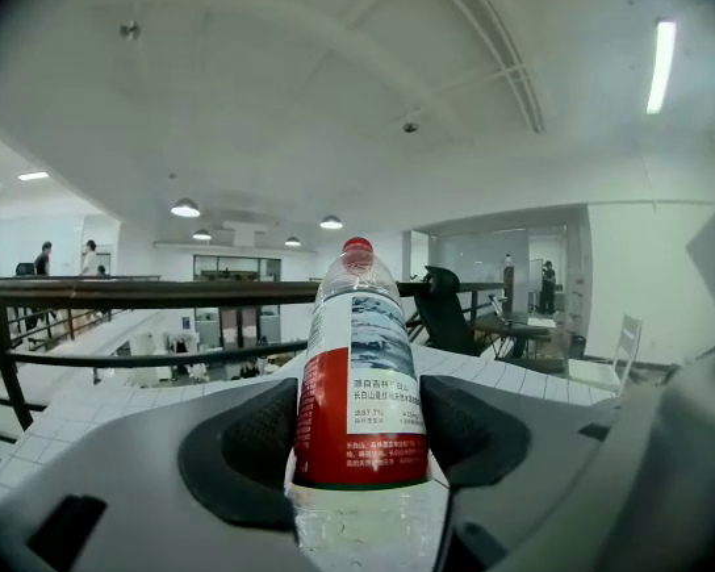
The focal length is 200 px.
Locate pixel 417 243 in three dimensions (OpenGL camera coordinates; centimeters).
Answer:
(155.0, 109.1, -495.9)

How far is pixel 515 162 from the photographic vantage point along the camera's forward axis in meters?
2.303

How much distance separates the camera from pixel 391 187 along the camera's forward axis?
13.675 feet

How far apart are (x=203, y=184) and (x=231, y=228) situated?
5.780 ft

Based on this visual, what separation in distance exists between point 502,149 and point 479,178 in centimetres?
63.5

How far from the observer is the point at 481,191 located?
283.5cm

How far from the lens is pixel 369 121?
8.368 ft

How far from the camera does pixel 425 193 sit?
362.6 centimetres

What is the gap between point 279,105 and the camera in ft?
6.966

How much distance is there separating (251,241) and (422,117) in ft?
17.847

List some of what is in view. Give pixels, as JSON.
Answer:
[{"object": "plastic water bottle", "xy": [362, 379]}]

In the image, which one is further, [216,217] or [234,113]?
[216,217]

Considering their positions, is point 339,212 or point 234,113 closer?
point 234,113

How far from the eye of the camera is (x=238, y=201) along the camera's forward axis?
4.612 meters

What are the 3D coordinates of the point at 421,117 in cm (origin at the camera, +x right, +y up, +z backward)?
(96.6, 255.4, -238.4)

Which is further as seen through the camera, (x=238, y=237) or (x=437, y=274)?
(x=238, y=237)

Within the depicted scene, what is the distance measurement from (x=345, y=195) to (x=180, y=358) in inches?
201.89

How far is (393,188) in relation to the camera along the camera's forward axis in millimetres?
4118
